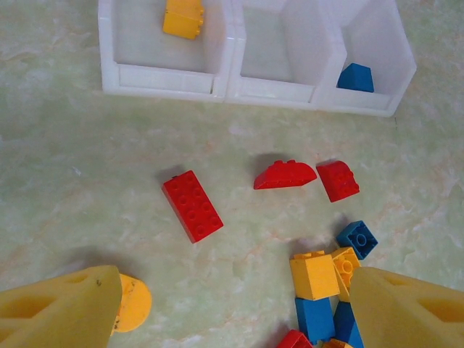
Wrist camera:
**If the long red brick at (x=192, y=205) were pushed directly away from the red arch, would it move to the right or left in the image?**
left

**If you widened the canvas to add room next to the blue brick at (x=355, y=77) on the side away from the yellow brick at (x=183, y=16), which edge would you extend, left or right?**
right

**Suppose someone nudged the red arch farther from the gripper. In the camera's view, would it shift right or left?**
right

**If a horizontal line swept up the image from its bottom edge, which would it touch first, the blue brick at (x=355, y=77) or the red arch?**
the red arch

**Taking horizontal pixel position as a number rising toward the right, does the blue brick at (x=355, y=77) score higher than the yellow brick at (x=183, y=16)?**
yes

